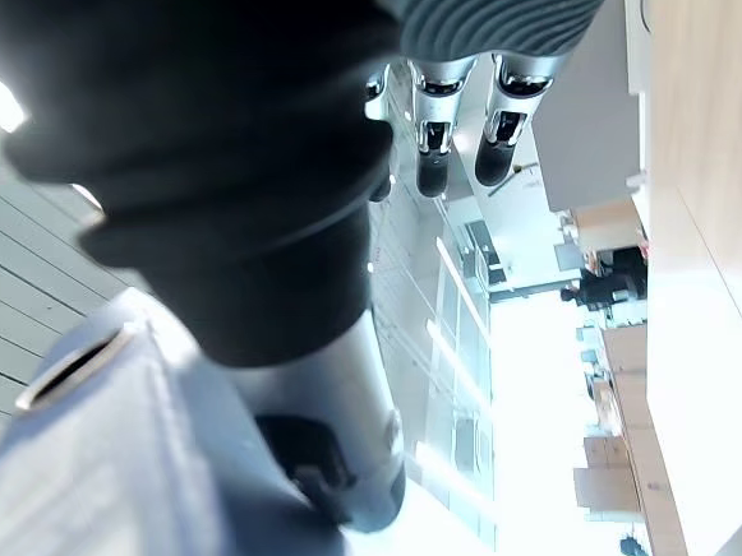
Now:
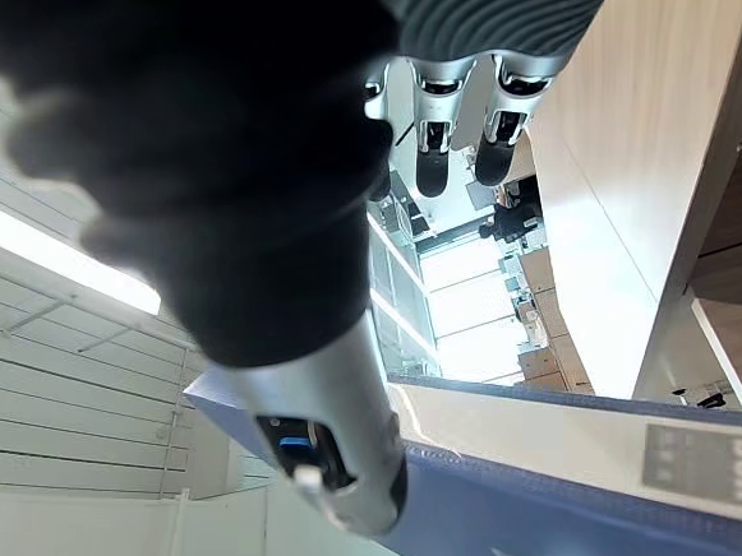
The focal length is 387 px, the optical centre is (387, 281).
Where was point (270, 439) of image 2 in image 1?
on the gripper
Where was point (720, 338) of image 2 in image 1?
out of view
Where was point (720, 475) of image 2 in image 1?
out of view
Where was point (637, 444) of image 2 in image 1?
out of view
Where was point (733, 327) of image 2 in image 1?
out of view
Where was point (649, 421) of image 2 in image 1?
out of view
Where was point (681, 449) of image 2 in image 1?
out of view
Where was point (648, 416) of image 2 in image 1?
out of view
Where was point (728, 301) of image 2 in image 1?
out of view
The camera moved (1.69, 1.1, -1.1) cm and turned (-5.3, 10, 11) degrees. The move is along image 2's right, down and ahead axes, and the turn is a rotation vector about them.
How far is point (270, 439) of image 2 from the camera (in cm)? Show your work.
Match in image 1: it moves with the camera, so can't triangulate
Estimated depth ≈ 7.7 cm
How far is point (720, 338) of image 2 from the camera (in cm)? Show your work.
Match in image 1: out of view, so can't triangulate
Estimated depth ≈ 30.5 cm
